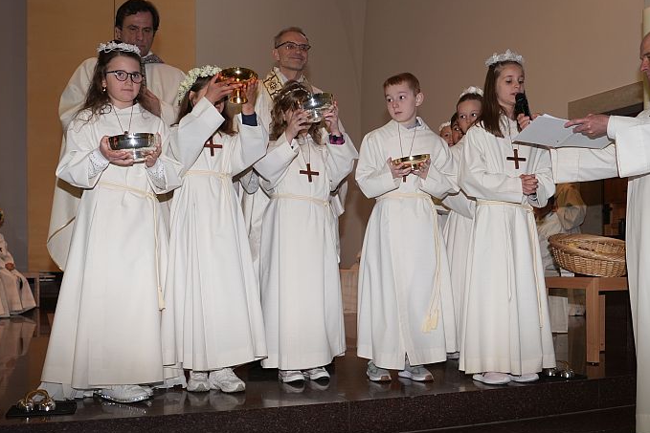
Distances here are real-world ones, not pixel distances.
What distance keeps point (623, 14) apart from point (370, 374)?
5.99m

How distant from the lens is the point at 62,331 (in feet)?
13.0

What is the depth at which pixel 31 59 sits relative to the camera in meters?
13.1

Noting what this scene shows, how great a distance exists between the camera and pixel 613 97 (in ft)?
28.3

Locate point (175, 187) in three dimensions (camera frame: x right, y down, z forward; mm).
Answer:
(-845, -159, 4324)

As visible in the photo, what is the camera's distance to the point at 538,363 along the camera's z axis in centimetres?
450

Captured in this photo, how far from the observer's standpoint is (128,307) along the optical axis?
3990 mm

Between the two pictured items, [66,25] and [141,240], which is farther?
[66,25]

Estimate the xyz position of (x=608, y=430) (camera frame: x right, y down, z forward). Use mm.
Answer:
(1539, 1163, 3984)

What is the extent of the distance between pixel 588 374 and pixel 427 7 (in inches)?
368

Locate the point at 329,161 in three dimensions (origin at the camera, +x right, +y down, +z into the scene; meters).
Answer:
(0.03, -0.35, 4.88)

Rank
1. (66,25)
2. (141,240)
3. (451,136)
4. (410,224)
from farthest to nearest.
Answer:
(66,25)
(451,136)
(410,224)
(141,240)

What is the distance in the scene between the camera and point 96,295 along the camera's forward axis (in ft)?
13.0

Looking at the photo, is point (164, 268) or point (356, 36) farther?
point (356, 36)

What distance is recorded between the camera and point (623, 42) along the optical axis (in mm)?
8626

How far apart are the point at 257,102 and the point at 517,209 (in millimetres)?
1780

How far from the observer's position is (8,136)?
1426 centimetres

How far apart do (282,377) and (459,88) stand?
8.32 meters

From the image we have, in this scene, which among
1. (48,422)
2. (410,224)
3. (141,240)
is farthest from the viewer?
(410,224)

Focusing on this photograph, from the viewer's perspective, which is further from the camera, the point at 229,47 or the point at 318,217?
the point at 229,47

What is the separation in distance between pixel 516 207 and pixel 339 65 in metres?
11.3

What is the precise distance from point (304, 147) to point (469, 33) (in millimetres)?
7643

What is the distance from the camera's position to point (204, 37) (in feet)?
47.4
